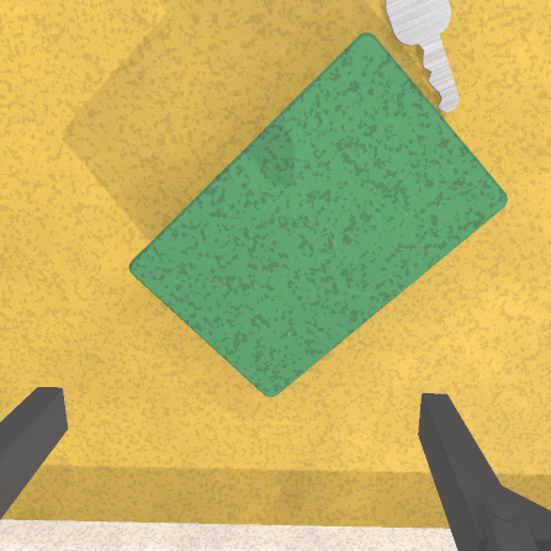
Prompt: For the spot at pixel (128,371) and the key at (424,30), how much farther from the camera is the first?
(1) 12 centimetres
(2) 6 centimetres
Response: 2

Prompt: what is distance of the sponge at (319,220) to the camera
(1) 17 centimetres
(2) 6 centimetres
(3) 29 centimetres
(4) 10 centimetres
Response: 1

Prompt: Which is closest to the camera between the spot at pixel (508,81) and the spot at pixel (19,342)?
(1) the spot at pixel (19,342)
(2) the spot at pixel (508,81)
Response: 2

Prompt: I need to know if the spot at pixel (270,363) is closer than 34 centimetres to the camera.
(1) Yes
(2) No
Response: 1

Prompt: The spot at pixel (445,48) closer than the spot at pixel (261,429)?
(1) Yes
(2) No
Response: 1

